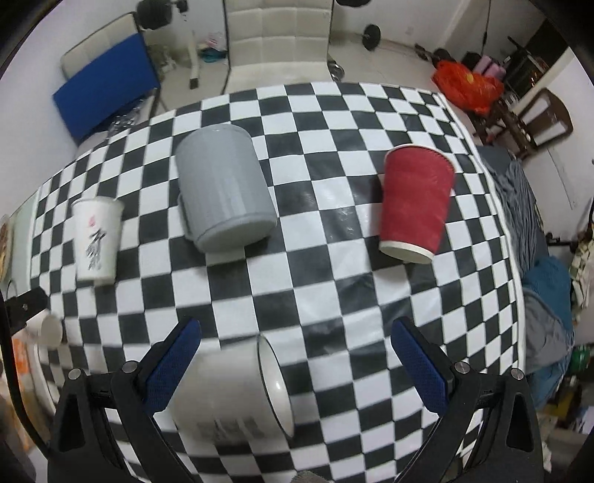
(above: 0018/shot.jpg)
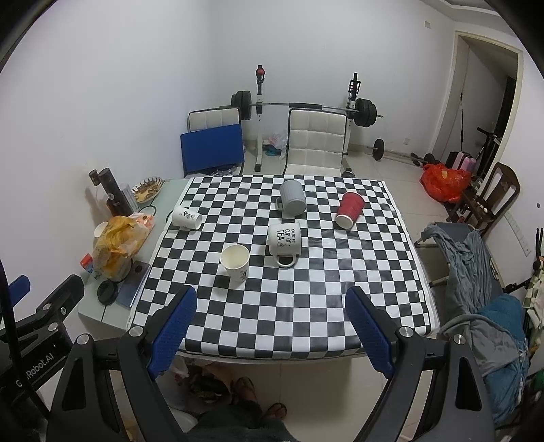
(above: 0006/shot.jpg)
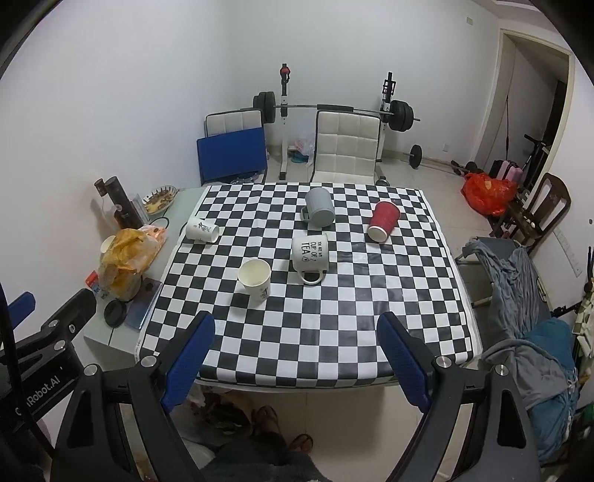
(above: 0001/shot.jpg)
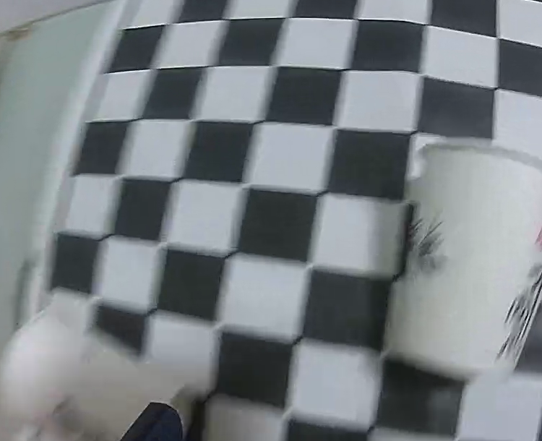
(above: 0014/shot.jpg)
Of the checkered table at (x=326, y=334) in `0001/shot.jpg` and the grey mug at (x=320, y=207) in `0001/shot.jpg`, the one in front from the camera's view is the checkered table.
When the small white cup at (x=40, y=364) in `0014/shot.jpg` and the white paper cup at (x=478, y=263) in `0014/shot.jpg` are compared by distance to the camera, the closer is the white paper cup.
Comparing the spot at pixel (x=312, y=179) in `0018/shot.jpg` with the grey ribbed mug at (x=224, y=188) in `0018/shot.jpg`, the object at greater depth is the spot at pixel (x=312, y=179) in `0018/shot.jpg`.
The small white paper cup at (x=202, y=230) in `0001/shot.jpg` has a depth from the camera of 654 millimeters.
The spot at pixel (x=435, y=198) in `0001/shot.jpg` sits 2053 millimeters from the camera.
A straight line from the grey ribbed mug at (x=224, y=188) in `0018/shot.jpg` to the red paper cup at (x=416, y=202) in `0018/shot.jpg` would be 177 millimeters long.
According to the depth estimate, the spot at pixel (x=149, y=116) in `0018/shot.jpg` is 635 millimeters from the camera.
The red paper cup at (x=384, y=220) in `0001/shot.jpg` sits 653 millimeters from the camera.
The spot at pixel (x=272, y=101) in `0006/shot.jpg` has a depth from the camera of 2120 millimeters.
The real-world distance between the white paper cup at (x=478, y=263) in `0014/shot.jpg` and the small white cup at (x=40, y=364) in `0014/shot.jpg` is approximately 214 millimeters.
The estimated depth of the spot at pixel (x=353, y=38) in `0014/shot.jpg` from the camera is 271 millimeters.
